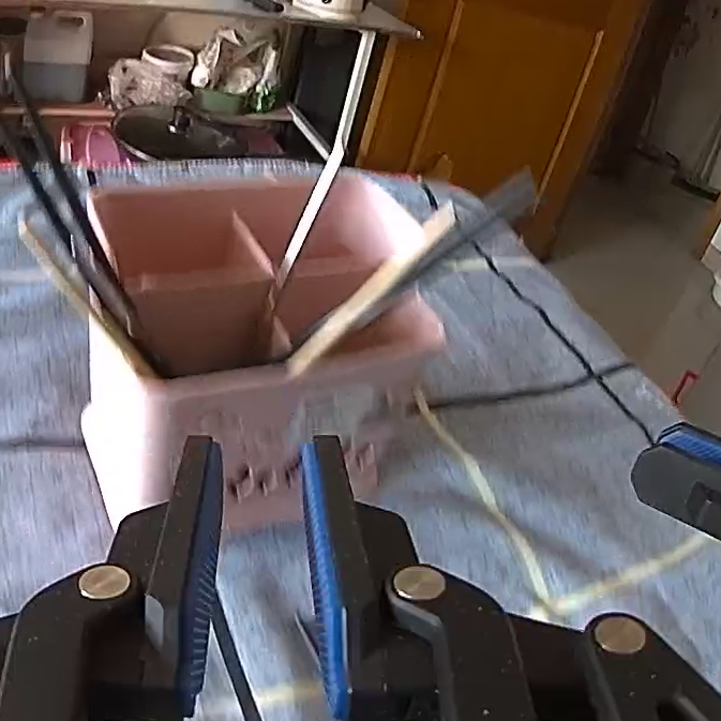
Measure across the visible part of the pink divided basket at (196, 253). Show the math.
True span ~ 16.9 cm
Opposite edges: (249, 181), (273, 521)
Span in the image = sqrt((273 - 249)**2 + (521 - 181)**2) = 341 px
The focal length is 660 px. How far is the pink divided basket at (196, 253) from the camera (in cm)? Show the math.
Depth = focal length * true span / span in the image = 660 * 16.9 / 341 = 32.7 cm
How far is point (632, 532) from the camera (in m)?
0.344
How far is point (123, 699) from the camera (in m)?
0.068
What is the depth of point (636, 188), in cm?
311.2
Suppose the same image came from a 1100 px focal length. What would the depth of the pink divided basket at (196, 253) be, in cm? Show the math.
Depth = focal length * true span / span in the image = 1100 * 16.9 / 341 = 54.5 cm
